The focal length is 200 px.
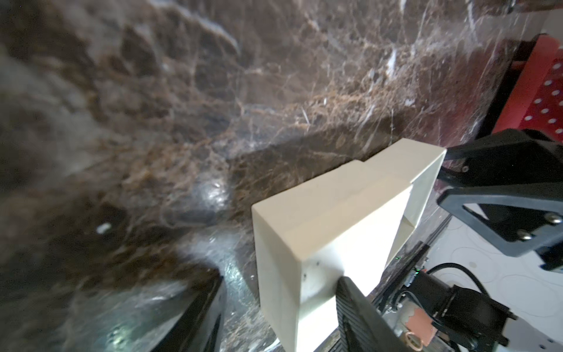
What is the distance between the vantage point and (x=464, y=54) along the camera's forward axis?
0.604 feet

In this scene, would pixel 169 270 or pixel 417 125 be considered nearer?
pixel 169 270

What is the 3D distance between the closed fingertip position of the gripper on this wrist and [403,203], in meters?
0.077

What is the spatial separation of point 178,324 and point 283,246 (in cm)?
4.2

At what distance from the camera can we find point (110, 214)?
5.9 centimetres

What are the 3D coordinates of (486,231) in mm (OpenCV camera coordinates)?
(173, 43, 164)

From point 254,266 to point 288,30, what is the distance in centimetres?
10.5

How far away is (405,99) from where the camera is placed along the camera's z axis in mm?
145

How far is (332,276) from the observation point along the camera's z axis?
0.282 ft

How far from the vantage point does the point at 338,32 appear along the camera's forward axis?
0.086 metres

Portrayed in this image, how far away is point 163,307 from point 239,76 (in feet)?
0.303

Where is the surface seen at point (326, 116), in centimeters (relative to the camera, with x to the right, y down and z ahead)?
(2.4, -2.8, 10.0)

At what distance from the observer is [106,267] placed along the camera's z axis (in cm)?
6.3

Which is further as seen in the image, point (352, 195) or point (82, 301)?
point (352, 195)

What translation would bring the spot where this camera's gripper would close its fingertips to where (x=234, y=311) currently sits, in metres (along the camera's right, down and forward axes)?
(-0.025, 0.022, 0.018)

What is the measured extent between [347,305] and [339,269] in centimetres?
1.3

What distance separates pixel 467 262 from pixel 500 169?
635 millimetres

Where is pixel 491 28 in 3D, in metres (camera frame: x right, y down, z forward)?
(0.220, -0.143, 0.203)

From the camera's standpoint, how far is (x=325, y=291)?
88 millimetres

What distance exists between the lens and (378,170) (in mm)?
115

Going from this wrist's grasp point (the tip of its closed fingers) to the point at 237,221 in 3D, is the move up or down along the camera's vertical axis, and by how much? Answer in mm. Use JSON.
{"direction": "up", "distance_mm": 31}

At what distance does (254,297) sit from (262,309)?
12 millimetres

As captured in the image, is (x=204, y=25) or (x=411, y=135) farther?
(x=411, y=135)

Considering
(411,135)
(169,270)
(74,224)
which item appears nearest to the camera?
(74,224)

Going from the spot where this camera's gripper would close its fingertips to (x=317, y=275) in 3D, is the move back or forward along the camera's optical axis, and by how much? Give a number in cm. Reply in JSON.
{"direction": "back", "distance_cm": 1.8}

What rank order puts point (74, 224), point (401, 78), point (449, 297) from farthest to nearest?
point (449, 297) → point (401, 78) → point (74, 224)

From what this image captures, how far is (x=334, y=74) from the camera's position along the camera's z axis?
0.093m
